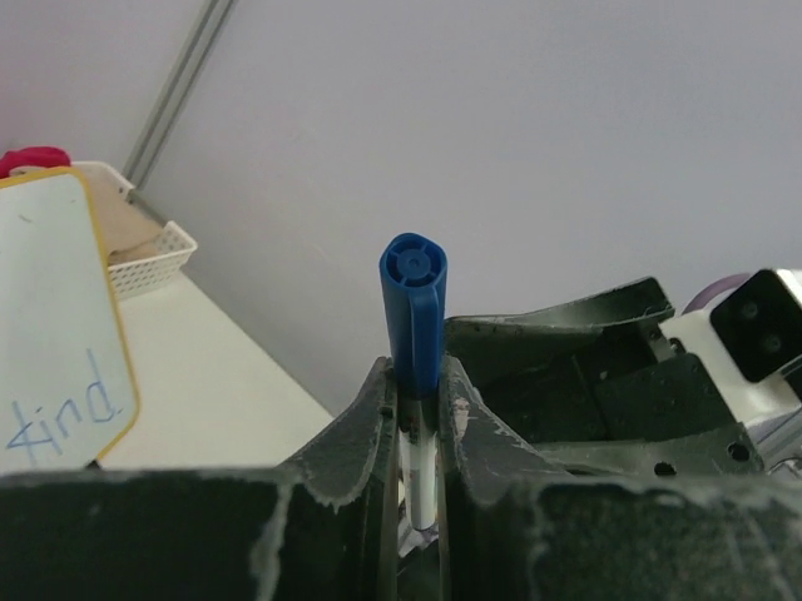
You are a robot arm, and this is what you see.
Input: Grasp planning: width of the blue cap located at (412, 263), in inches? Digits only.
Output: 0.4
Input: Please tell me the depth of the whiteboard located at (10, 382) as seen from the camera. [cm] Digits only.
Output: 42.7
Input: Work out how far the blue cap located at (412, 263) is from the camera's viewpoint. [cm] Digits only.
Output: 10.0
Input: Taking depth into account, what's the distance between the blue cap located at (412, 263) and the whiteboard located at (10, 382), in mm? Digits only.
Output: 469
